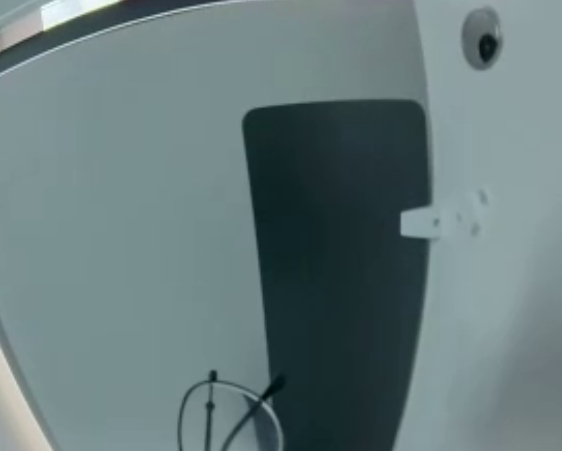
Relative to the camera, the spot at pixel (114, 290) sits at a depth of 0.593 m.
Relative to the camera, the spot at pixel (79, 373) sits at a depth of 0.600 m.
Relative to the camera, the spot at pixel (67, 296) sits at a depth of 0.579 m.
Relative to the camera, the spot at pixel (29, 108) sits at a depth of 0.534 m.
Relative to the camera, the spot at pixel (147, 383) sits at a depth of 0.624 m.
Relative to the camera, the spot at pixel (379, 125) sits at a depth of 0.432 m.
